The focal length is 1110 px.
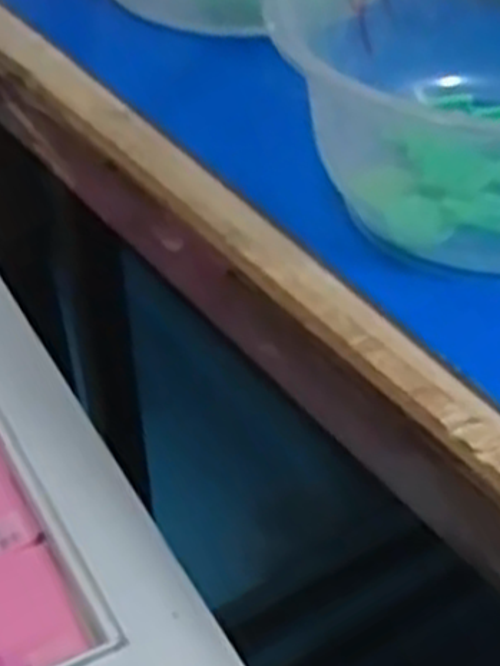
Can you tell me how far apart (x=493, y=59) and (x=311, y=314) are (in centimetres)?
11.7

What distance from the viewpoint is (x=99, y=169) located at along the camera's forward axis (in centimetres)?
40.3

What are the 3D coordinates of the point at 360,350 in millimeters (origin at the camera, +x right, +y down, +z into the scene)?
(29, 5, 295)

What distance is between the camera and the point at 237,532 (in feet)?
4.443

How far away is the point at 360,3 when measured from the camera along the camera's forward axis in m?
0.351

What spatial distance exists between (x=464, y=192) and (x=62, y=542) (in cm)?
23.7

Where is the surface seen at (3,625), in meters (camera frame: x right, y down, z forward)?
(-0.096, 0.114, 0.428)

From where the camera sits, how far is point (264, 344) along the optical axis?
0.354m

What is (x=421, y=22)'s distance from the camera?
361mm

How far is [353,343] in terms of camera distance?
0.296 metres

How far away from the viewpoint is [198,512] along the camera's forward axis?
1357mm

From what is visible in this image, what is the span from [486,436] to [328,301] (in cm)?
6.2

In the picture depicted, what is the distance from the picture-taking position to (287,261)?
31.9cm

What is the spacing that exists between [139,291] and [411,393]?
102.7cm

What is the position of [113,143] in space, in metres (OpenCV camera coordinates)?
(-0.045, -0.063, 0.377)

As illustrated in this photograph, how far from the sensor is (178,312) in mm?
1319

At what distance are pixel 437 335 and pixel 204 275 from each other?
9.2 centimetres
